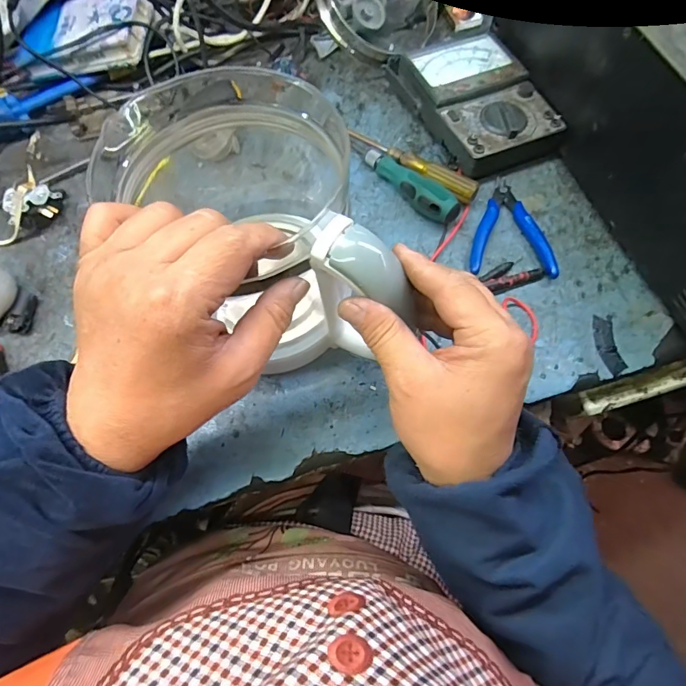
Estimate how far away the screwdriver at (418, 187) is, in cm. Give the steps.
Opposite edges: (365, 154), (456, 218)
Actual size parallel to the image plane ≈ 11.3 cm
Size in pixels = √((456 - 365)² + (218 - 154)²) = 111 px
Focal length ≈ 440 px
Depth = focal length × actual size / size in pixels = 440 × 11.3 / 111 = 44.8 cm
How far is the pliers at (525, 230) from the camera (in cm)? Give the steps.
Opposite edges: (496, 187), (555, 278)
Actual size parallel to the image plane ≈ 10.7 cm
Size in pixels = √((555 - 496)² + (278 - 187)²) = 108 px
Depth = focal length × actual size / size in pixels = 440 × 10.7 / 108 = 43.6 cm
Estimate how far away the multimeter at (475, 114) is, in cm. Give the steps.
Opposite edges: (431, 46), (529, 161)
Actual size parallel to the image plane ≈ 16.5 cm
Size in pixels = √((529 - 431)² + (161 - 46)²) = 151 px
Depth = focal length × actual size / size in pixels = 440 × 16.5 / 151 = 48.1 cm
